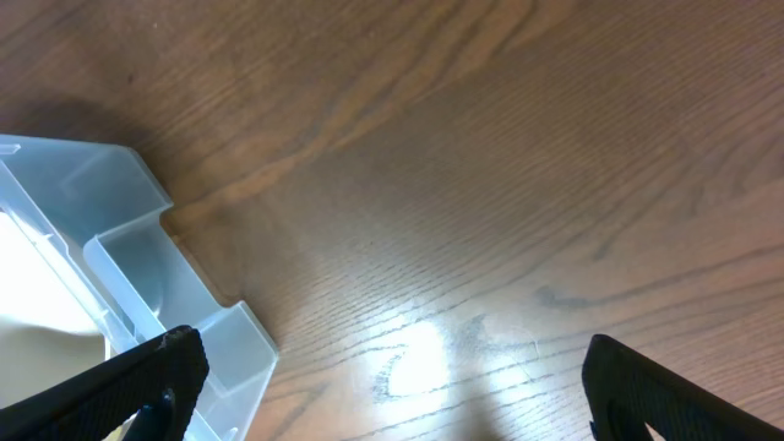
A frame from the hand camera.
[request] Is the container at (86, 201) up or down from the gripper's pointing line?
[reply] Down.
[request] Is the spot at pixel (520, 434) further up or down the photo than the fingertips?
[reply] Down.
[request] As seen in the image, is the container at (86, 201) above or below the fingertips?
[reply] Above.
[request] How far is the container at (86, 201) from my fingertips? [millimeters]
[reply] 283 millimeters.
